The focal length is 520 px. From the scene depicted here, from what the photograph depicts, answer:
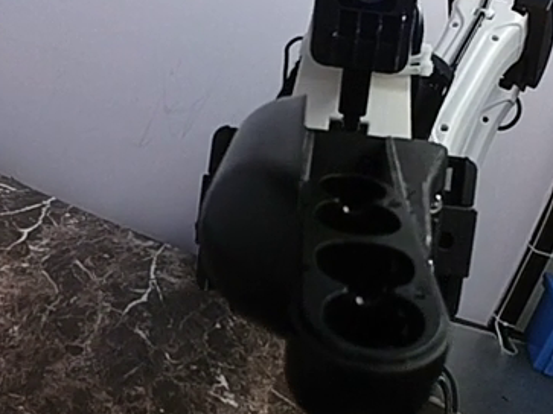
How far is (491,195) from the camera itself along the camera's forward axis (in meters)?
0.73

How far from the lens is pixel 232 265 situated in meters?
0.07

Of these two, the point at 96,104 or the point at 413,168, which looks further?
the point at 96,104

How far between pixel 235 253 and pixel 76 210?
67.3 centimetres

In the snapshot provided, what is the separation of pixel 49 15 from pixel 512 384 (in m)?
0.85

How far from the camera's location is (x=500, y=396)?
1.897ft

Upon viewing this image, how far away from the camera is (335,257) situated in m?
0.09

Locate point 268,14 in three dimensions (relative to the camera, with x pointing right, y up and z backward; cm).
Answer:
(-1.4, 26.5, -69.0)

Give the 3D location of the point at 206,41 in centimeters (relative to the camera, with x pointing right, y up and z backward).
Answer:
(-10.1, 23.0, -70.7)

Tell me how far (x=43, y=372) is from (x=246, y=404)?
0.17m

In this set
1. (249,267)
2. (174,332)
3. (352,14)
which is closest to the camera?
(249,267)

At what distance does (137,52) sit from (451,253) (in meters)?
0.65

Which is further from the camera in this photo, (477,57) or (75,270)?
(75,270)

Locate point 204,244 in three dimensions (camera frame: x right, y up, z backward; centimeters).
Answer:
(-1.0, -0.5, -7.2)

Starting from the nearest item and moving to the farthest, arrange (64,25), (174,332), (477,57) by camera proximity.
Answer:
(477,57), (174,332), (64,25)

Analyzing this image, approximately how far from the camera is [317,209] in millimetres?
102

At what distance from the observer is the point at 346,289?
0.08 metres

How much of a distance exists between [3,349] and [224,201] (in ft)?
1.31

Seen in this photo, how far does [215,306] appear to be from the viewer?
58.5 cm

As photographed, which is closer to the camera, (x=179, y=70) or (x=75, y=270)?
(x=75, y=270)

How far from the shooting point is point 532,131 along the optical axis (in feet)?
2.30

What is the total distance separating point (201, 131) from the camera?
0.74 metres

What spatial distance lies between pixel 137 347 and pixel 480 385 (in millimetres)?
408
